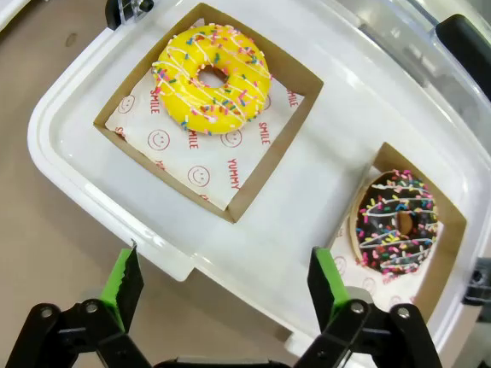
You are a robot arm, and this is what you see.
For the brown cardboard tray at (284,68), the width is 13.4 centimeters.
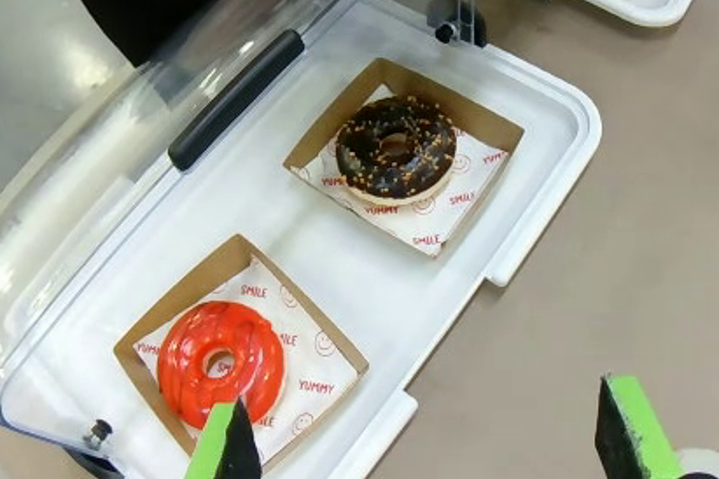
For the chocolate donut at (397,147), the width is 9.2 centimeters.
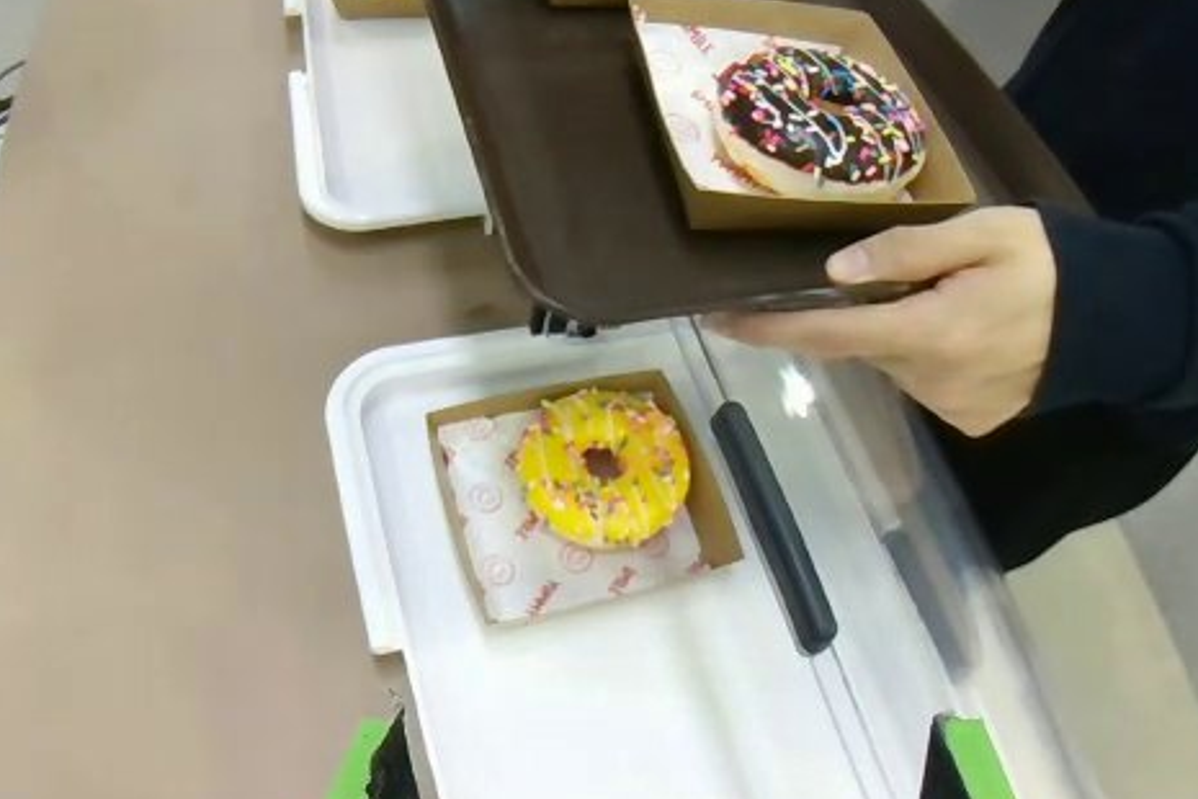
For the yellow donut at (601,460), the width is 9.3 centimeters.
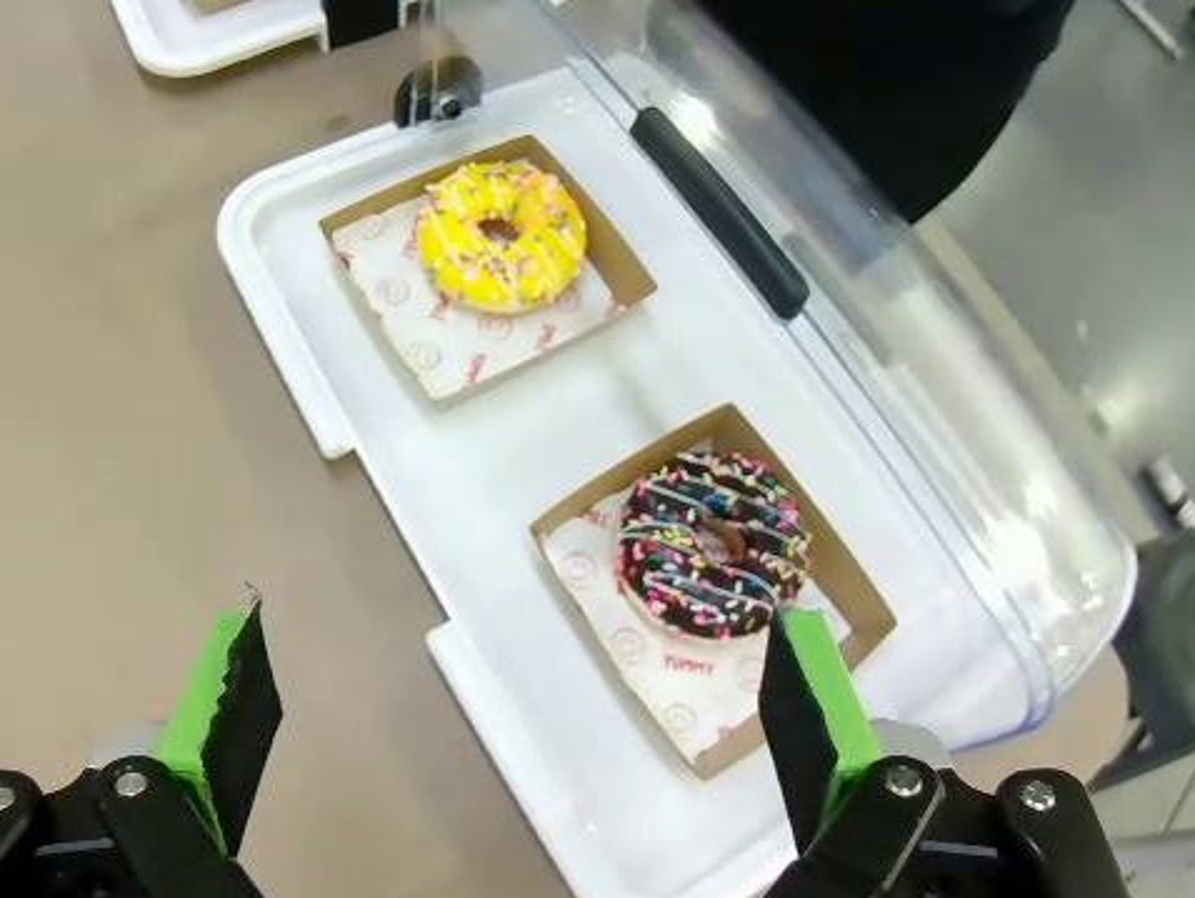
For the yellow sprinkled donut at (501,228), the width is 9.2 centimeters.
